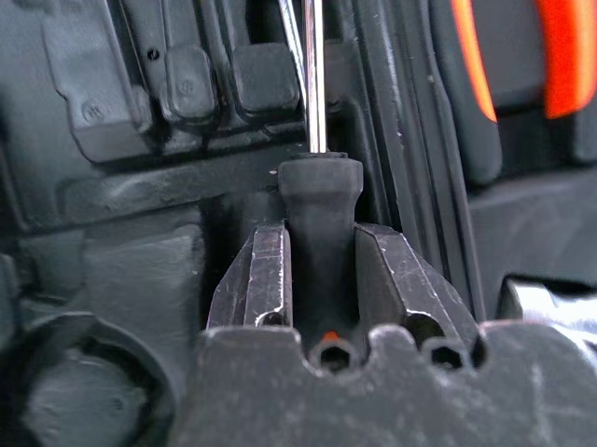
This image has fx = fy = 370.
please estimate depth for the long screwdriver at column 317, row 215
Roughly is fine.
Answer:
3in
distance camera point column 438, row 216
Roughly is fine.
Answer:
4in
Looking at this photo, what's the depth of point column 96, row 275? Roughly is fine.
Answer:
4in
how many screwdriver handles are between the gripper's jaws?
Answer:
there's one handle between the jaws.
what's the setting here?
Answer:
it looks like the inside of a black molded tool case.
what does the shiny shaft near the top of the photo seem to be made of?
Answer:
shiny metal
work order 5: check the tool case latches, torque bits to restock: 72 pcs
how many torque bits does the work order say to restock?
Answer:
72 pcs
